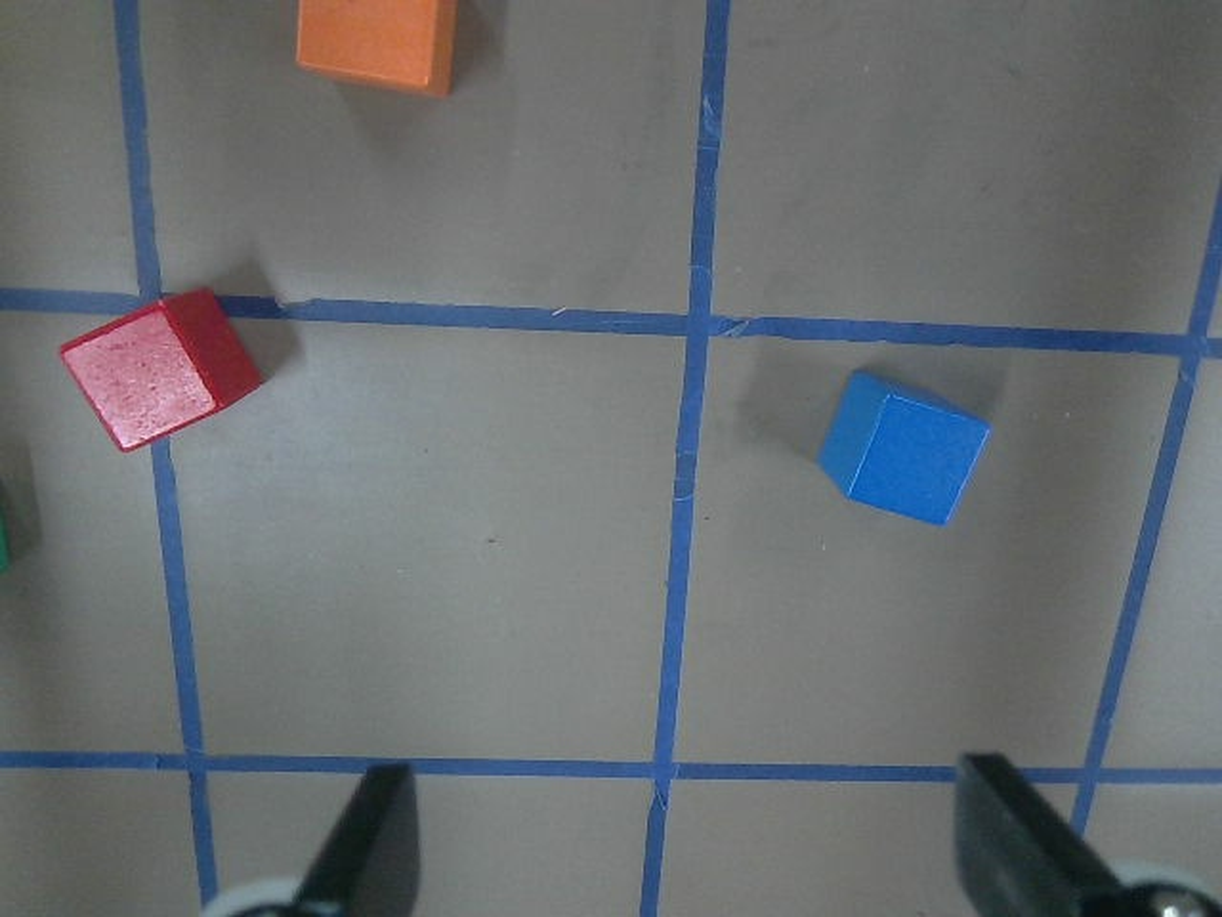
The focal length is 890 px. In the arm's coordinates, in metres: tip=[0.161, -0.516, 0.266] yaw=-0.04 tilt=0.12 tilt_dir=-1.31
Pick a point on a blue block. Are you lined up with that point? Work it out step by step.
Blue block: at (902, 449)
Where the gripper would land: (619, 451)
Error right in the picture: about 0.117 m
Error up in the picture: about 0.009 m
Picture right, in the arm's axes = (cos(yaw), sin(yaw)) = (cos(-0.04), sin(-0.04)) = (0.999, -0.040)
Picture up, in the arm's axes = (-sin(yaw), cos(yaw)) = (0.040, 0.999)
Move = error right * picture right + error up * picture up = 0.117 * (0.999, -0.040) + 0.009 * (0.040, 0.999) = (0.117, 0.004) m
New position = tip + move = (0.161, -0.516) + (0.117, 0.004) = (0.278, -0.512) m
Distance to move = sqrt(0.117^2 + 0.004^2) = 0.117 m
Lined up (within 0.02 m)? 0.117 >= 0.02, so no
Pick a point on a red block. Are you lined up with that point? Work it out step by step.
Red block: at (167, 363)
Where the gripper would land: (619, 451)
Error right in the picture: about -0.182 m
Error up in the picture: about 0.053 m
Picture right, in the arm's axes = (cos(yaw), sin(yaw)) = (cos(-0.04), sin(-0.04)) = (0.999, -0.040)
Picture up, in the arm's axes = (-sin(yaw), cos(yaw)) = (0.040, 0.999)
Move = error right * picture right + error up * picture up = -0.182 * (0.999, -0.040) + 0.053 * (0.040, 0.999) = (-0.180, 0.060) m
New position = tip + move = (0.161, -0.516) + (-0.180, 0.060) = (-0.019, -0.456) m
Distance to move = sqrt((-0.180)^2 + 0.060^2) = 0.190 m
Lined up (within 0.02 m)? 0.190 >= 0.02, so no
